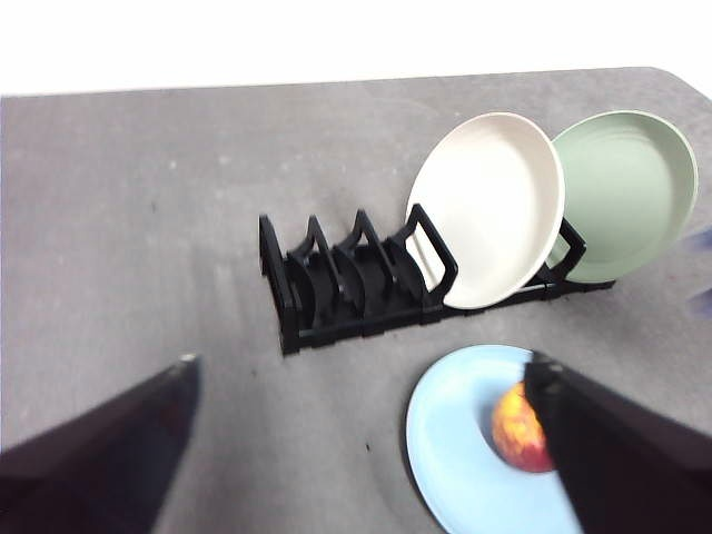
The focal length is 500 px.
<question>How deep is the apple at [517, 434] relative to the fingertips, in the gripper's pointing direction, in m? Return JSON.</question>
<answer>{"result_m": 0.221}</answer>
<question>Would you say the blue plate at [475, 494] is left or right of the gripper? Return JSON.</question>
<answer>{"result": "right"}</answer>
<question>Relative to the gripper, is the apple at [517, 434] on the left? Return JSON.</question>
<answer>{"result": false}</answer>
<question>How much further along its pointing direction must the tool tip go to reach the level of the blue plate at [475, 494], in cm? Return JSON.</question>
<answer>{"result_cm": 20.9}</answer>
